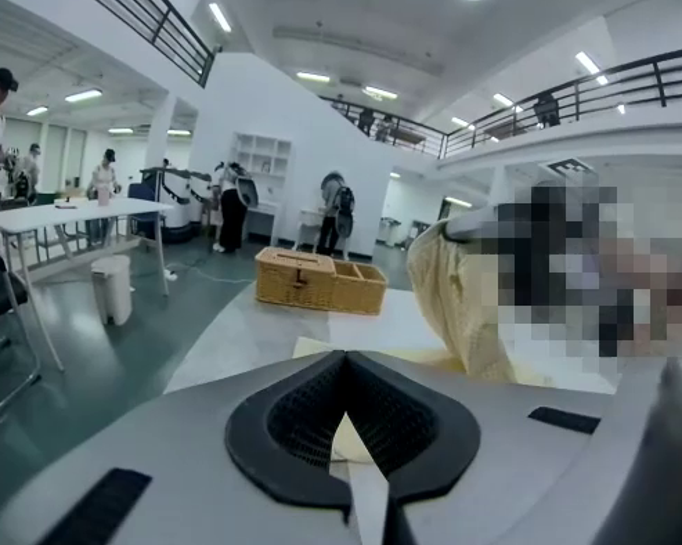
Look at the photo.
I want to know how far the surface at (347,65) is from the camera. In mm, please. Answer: 5008
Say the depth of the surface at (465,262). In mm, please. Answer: 192
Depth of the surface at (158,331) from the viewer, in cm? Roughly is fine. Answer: 115
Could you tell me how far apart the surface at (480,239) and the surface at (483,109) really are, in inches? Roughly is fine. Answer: 333
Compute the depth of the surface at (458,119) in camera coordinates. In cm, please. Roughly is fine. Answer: 604
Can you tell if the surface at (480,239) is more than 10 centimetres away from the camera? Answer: Yes
